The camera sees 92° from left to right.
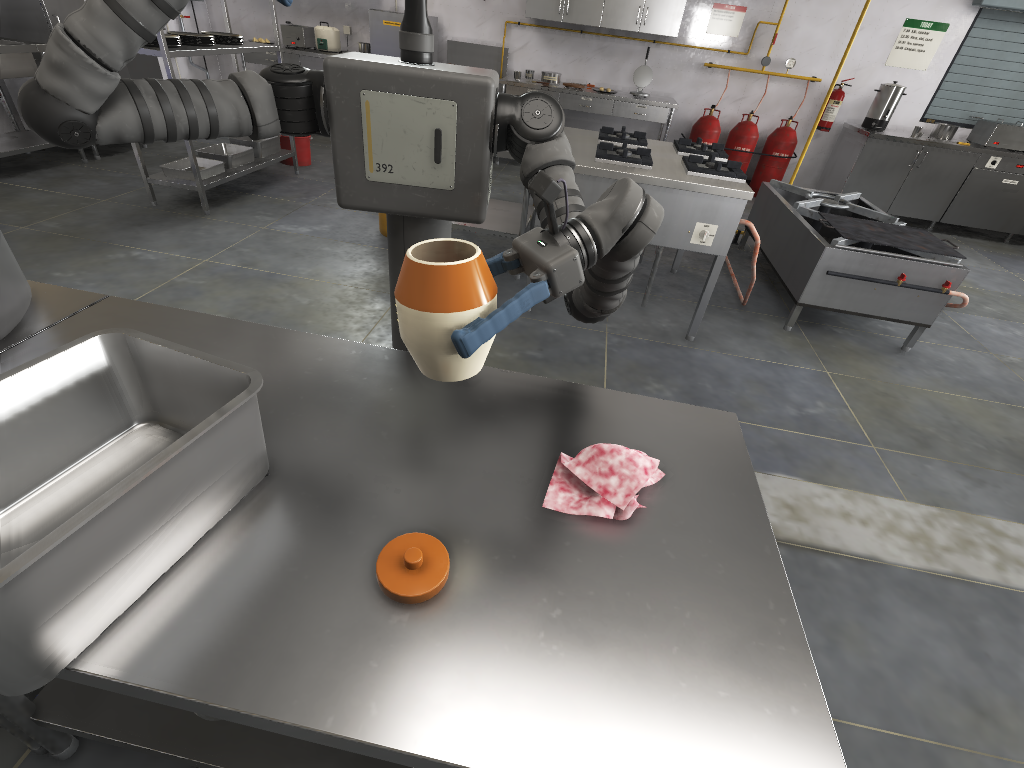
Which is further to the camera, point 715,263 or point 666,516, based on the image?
point 715,263

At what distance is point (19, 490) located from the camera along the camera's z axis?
0.601 meters

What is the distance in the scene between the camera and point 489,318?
52.7 cm

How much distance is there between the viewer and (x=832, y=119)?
5361mm

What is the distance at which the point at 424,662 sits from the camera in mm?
511

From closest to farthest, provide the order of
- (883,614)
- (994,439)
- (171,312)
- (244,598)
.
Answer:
(244,598)
(171,312)
(883,614)
(994,439)

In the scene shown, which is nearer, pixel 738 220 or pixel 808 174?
pixel 738 220

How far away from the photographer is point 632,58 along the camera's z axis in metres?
5.483

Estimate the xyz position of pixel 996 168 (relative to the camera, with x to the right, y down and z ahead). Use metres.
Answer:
(4.855, -2.159, 4.924)

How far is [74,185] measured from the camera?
3783mm

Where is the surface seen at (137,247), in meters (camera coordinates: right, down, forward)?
(-2.334, -0.851, 3.062)

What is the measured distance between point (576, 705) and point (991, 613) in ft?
6.333

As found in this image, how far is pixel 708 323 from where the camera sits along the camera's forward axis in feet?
10.056

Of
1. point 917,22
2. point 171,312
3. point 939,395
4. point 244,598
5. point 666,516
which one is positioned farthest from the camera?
point 917,22

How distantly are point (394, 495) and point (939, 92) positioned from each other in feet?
24.053

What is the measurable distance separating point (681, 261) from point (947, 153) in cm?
347.5

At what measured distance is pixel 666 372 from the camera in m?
2.566

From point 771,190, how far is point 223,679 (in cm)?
433.6

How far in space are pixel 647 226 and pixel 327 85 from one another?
0.699m

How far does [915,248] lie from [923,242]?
0.194 meters

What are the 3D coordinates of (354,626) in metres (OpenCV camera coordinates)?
(-0.171, 0.263, 0.533)

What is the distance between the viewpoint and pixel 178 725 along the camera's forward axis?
0.979 meters

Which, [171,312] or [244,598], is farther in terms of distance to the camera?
[171,312]
